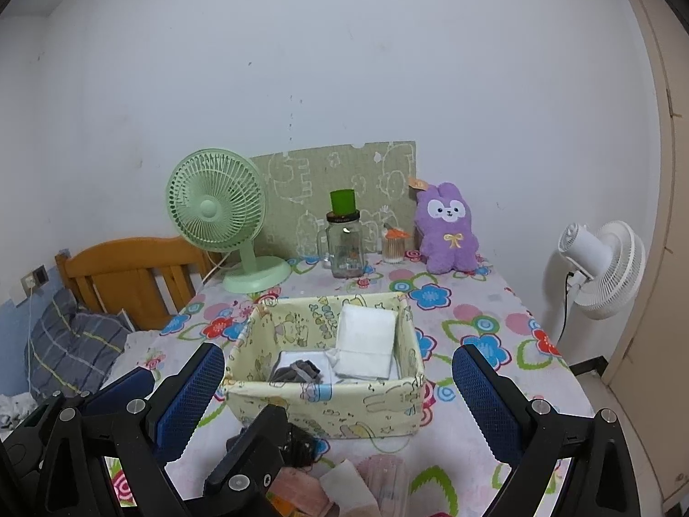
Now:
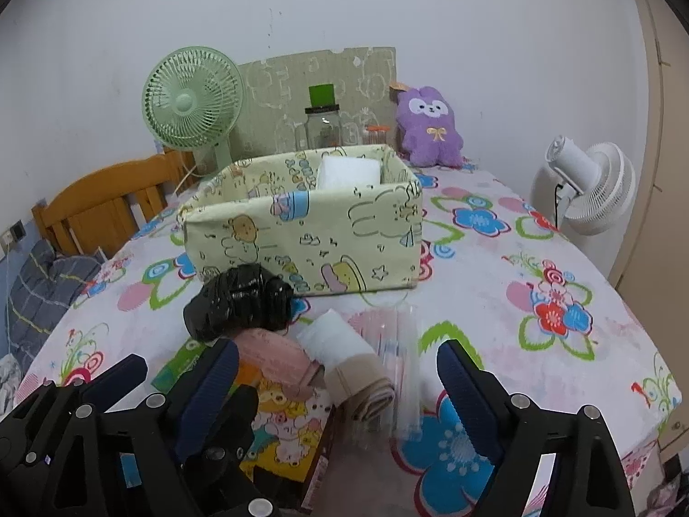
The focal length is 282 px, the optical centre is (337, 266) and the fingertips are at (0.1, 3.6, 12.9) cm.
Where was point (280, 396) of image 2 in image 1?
out of view
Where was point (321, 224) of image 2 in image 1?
[341, 405]
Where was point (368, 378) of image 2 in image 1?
out of view
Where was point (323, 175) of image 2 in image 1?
[344, 324]
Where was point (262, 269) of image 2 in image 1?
[293, 426]
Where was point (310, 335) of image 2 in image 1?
[329, 481]
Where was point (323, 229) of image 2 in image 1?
[343, 408]
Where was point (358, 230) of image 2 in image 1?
[370, 408]
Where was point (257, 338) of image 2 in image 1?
[289, 476]
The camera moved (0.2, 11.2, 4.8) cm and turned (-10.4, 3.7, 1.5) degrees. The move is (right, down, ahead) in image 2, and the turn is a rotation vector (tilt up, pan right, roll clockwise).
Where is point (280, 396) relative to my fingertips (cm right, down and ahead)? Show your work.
Same point in image 1: out of view, so can't triangulate
Estimated depth ≈ 14.4 cm
Right of the camera ≈ -3.2 cm
Down from the camera ≈ 7.3 cm
Offset = (right, down, depth) - fingertips = (-3.2, 7.3, 14.4) - (0.1, 3.6, 12.9) = (-3.3, 3.7, 1.5) cm
Would closing now pinch that exact spot? no
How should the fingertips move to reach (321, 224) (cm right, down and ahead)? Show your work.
Same point in image 1: (341, 405)
Lens distortion: too large to triangulate
Estimated depth ≈ 20.2 cm
Right of the camera = (x - centre x) * depth / focal length = (321 - 337) * 20.2 / 282 = -1.1 cm
Down from the camera = (y - centre y) * depth / focal length = (224 - 266) * 20.2 / 282 = -3.0 cm
Offset = (right, down, depth) - fingertips = (-1.1, -3.0, 20.2) - (0.1, 3.6, 12.9) = (-1.2, -6.6, 7.3) cm
Would closing now pinch that exact spot? no
